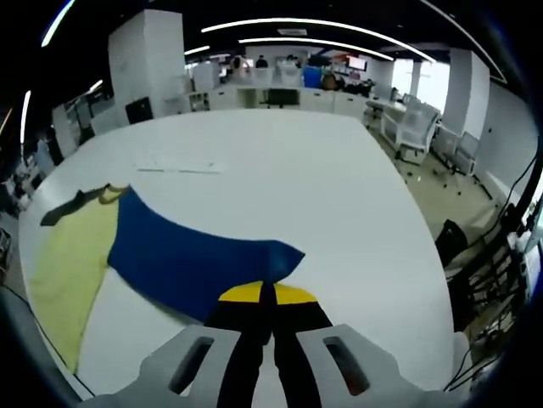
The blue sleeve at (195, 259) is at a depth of 218 millimeters.
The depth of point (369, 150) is 479 millimeters.
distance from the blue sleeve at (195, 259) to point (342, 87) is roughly 2335 millimeters
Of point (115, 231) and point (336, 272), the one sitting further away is point (115, 231).
